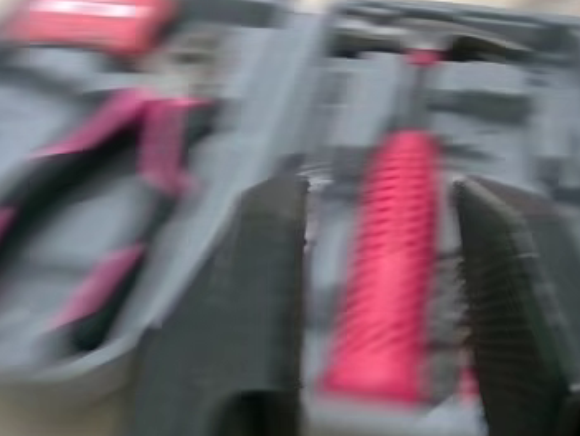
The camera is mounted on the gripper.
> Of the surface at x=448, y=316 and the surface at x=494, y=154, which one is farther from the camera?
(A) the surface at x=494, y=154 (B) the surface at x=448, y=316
A
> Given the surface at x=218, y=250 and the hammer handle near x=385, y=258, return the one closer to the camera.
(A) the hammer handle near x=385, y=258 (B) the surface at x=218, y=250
B
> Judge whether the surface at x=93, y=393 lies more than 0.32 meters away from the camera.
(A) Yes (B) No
B
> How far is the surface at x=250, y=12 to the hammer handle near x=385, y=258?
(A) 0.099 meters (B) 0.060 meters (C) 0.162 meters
C
